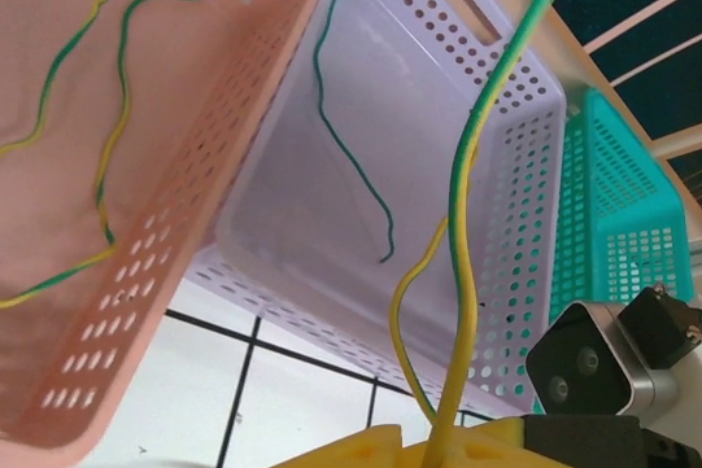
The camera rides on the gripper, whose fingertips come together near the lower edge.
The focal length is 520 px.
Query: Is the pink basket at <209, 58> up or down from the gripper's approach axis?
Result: up
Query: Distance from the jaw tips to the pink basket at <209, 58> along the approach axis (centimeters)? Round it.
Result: 27
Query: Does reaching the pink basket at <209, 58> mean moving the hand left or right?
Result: left
